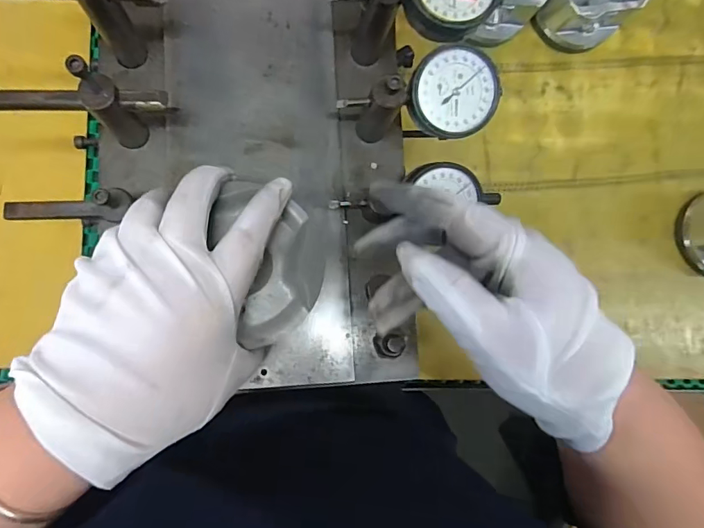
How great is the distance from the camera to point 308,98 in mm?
327

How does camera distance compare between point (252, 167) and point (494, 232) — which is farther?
point (252, 167)

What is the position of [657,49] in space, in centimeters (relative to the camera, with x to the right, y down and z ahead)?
(36.3, -25.8, 57.3)

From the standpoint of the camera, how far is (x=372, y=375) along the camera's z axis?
32.9cm

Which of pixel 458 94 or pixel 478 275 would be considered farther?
pixel 458 94

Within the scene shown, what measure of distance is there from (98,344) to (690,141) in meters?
0.655

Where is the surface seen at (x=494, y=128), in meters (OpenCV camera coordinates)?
(0.157, -0.152, 0.519)

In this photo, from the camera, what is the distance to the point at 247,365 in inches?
9.81

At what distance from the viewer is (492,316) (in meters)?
0.197

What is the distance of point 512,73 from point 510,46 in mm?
35

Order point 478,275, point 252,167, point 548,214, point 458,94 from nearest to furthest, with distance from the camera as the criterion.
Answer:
point 478,275
point 458,94
point 252,167
point 548,214

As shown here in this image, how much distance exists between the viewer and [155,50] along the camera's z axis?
0.318m

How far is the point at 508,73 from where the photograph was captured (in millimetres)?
529

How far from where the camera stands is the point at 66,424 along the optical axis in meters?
0.182

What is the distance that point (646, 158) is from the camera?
554mm

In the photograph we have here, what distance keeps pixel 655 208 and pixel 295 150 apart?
1.453 ft

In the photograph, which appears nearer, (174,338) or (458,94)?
(174,338)

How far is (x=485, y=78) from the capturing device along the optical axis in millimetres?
288

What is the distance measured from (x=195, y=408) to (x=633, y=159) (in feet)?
1.813

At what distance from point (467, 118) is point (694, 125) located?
44.5 cm

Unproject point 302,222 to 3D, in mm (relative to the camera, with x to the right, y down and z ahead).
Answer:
(-30, -24, 260)

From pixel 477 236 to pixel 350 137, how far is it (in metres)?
0.160

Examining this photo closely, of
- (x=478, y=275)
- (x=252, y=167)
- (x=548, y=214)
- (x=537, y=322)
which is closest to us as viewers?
(x=537, y=322)
